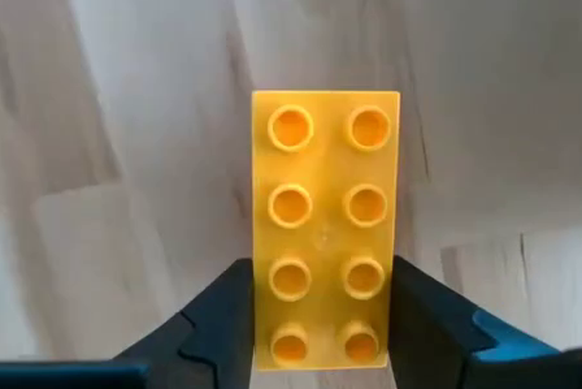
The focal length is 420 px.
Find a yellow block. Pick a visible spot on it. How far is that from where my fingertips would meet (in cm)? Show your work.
Where the fingertips would meet: at (316, 276), depth: about 10.9 cm
Yellow block: at (322, 216), depth: about 8.8 cm
Ahead = object depth - fingertip depth = 8.8 - 10.9 = -2.1 cm
Right of the fingertips: about -0.1 cm
Down from the fingertips: about -1.6 cm
Distance = sqrt(ahead^2 + right^2 + down^2) = sqrt((-2.1)^2 + (-0.1)^2 + (-1.6)^2) = 2.6 cm
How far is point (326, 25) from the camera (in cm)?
11.3
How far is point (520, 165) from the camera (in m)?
0.120
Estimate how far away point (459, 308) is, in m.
0.076
